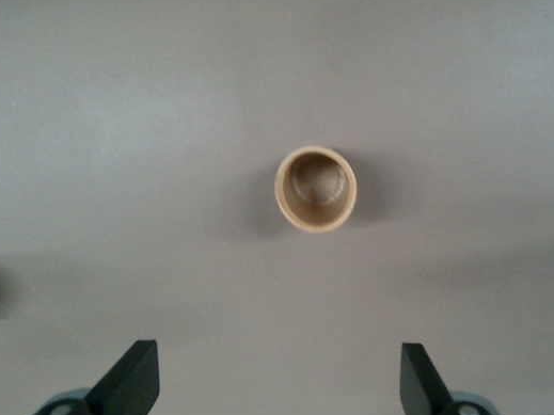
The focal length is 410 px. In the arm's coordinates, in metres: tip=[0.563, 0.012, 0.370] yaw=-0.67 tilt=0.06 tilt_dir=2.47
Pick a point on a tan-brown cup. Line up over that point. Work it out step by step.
Tan-brown cup: at (316, 191)
Going straight down, the gripper lands at: (313, 233)
Error right in the image: about -0.001 m
Error up in the image: about 0.031 m
Image right, in the arm's axes = (cos(yaw), sin(yaw)) = (cos(-0.67), sin(-0.67)) = (0.784, -0.621)
Image up, in the arm's axes = (-sin(yaw), cos(yaw)) = (0.621, 0.784)
Move = error right * image right + error up * image up = -0.001 * (0.784, -0.621) + 0.031 * (0.621, 0.784) = (0.018, 0.025) m
New position = tip + move = (0.563, 0.012) + (0.018, 0.025) = (0.581, 0.037) m
Length of the move = sqrt(0.018^2 + 0.025^2) = 0.031 m
Lined up before the move (within 0.02 m)? 0.031 >= 0.02, so no
